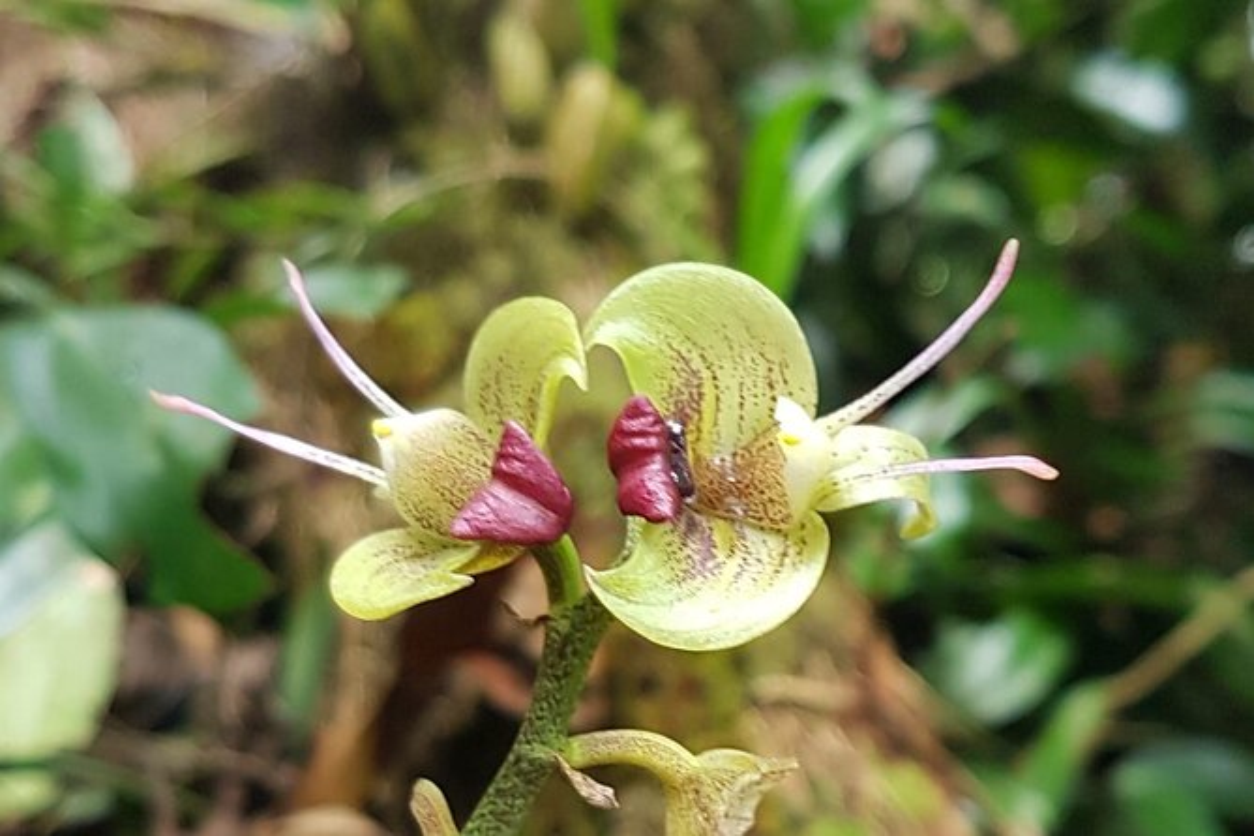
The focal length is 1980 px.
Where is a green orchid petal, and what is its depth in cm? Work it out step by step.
Location: (713, 580)
Endpoints: (597, 597), (825, 561)
Apparent size = √((825 − 597)² + (597 − 561)²) = 231 px
Real size ≈ 1.1 cm
Depth = focal length × real size ÷ apparent size = 1980 × 1.1 ÷ 231 = 9.4 cm
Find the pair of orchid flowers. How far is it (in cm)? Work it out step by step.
Location: (664, 450)
Endpoints: (169, 405), (1046, 465)
Apparent size = √((1046 − 169)² + (465 − 405)²) = 879 px
Real size ≈ 4.2 cm
Depth = focal length × real size ÷ apparent size = 1980 × 4.2 ÷ 879 = 9.5 cm
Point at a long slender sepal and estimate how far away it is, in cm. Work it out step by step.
Location: (276, 439)
Endpoints: (150, 394), (387, 480)
Apparent size = √((387 − 150)² + (480 − 394)²) = 252 px
Real size ≈ 1.2 cm
Depth = focal length × real size ÷ apparent size = 1980 × 1.2 ÷ 252 = 9.4 cm
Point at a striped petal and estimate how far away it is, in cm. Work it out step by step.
Location: (715, 375)
Endpoints: (658, 267), (786, 525)
Apparent size = √((786 − 658)² + (525 − 267)²) = 288 px
Real size ≈ 1.4 cm
Depth = focal length × real size ÷ apparent size = 1980 × 1.4 ÷ 288 = 9.6 cm
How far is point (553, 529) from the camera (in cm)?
9.0
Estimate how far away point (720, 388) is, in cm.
9.6
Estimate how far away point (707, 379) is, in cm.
9.6
